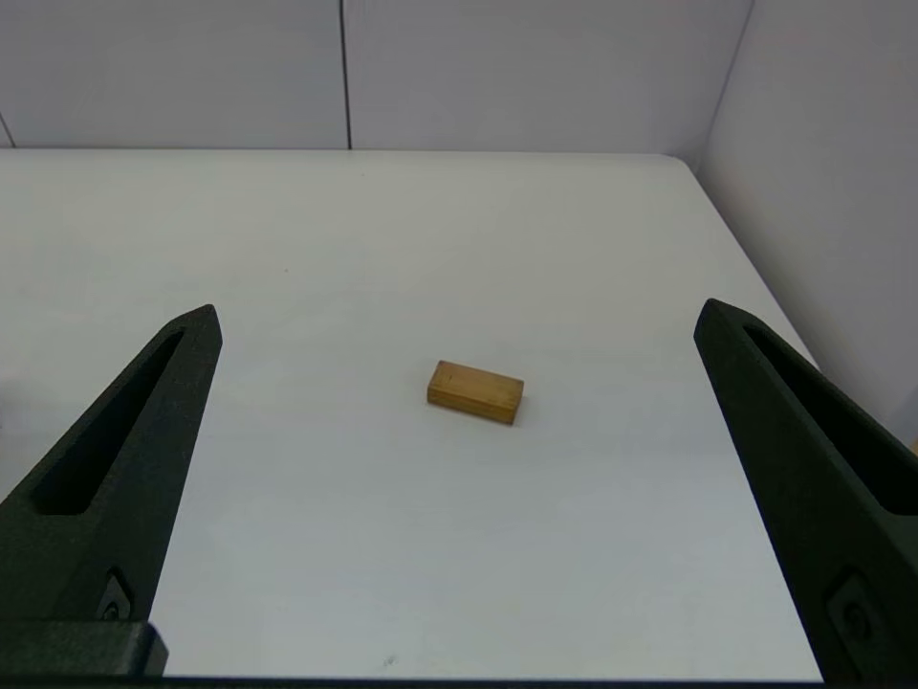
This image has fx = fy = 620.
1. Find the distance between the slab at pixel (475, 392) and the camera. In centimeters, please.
37.1 cm
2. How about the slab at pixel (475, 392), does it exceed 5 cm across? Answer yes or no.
no
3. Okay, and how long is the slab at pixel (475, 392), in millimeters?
56 mm
